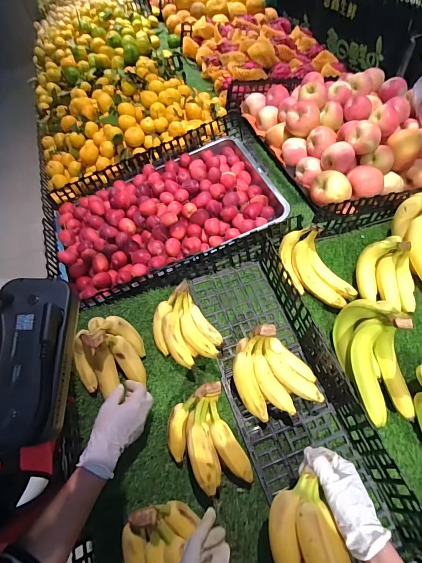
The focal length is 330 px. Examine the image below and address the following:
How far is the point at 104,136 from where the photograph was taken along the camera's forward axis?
1.018m

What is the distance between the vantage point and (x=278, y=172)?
1001 mm

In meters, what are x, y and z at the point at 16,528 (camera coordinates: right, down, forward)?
(-0.264, 0.335, 0.447)

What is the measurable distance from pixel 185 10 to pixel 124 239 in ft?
5.331

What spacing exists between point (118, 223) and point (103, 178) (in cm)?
20.6

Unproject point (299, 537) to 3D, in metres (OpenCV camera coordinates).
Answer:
(0.112, 0.325, 0.419)

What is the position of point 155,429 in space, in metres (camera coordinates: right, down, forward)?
(-0.106, 0.286, 0.637)

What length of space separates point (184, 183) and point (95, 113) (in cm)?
41.8

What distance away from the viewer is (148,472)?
0.600 meters

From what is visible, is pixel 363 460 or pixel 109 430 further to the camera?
pixel 363 460

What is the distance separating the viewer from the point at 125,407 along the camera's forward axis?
535 millimetres

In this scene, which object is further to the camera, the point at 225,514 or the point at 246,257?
the point at 246,257

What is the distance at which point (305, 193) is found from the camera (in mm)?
898

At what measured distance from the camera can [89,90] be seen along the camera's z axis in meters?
1.248

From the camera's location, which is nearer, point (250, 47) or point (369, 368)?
point (369, 368)

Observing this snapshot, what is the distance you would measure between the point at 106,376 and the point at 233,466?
0.286 m

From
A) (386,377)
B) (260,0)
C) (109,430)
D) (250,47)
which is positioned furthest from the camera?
(260,0)

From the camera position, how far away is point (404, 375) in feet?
2.206

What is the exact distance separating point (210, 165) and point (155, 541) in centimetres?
85.9

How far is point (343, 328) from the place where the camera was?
2.239ft

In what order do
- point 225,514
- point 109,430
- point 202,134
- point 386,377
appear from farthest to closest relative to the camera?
point 202,134 > point 386,377 > point 225,514 > point 109,430

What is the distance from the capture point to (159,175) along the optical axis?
3.172 feet

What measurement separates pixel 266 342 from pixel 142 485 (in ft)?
1.117
